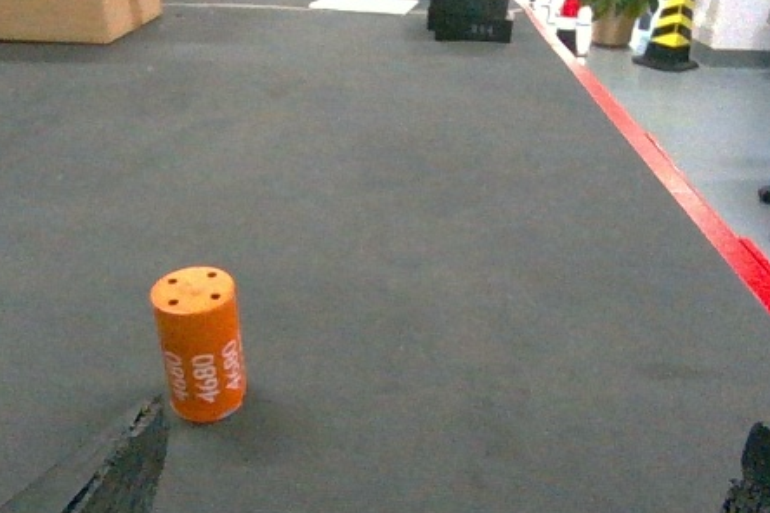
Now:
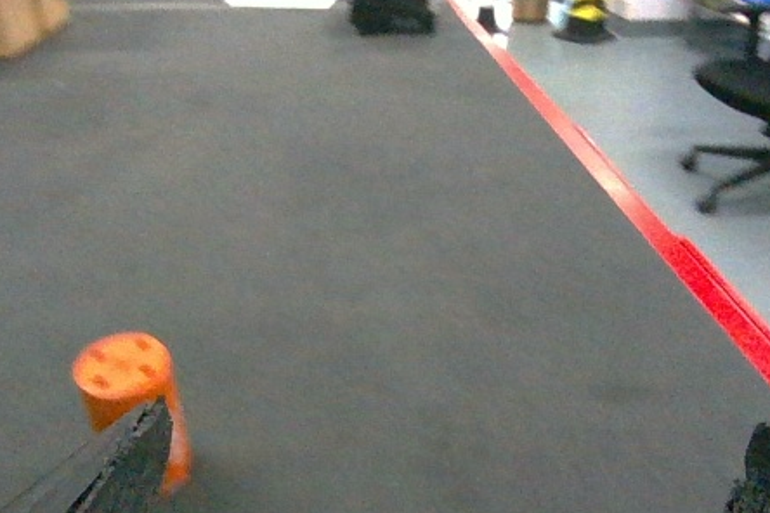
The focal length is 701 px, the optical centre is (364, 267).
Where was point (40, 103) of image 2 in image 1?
[131, 84]
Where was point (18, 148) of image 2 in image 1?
[108, 121]
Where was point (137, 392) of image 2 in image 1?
[207, 311]
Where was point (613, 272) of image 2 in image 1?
[670, 265]
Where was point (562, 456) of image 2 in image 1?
[602, 422]
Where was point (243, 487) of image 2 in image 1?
[293, 420]
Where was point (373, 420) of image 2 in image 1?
[421, 374]
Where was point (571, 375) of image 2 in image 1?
[618, 352]
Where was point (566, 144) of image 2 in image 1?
[633, 148]
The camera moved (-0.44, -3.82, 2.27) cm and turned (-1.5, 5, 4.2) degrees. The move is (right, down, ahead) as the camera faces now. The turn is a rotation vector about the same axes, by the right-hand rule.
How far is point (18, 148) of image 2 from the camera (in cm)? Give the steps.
Same point in image 1: (108, 121)
Lens distortion: small
With the camera's turn undone = (108, 121) rotated by (1.5, -5, -4.2) degrees = (23, 118)
Disparity in y = 118 - 148 = -30 px
Pixels from centre = 118 - 267 = -149 px
Depth = (focal length * move down - pixels from centre * move ahead) / disparity = (701 * (-3.82) - (-149) * 2.27) / (-30) = (-2677.82 - (-338.23)) / (-30) = -2339.59 / (-30) = 78.0 cm
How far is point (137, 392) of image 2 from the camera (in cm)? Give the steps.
Same point in image 1: (207, 311)
Lens distortion: small
With the camera's turn undone = (207, 311) rotated by (1.5, -5, -4.2) degrees = (145, 307)
Disparity in y = 307 - 392 = -85 px
Pixels from centre = 307 - 267 = 40 px
Depth = (focal length * move down - pixels from centre * move ahead) / disparity = (701 * (-3.82) - 40 * 2.27) / (-85) = (-2677.82 - 90.8) / (-85) = -2768.62 / (-85) = 32.6 cm
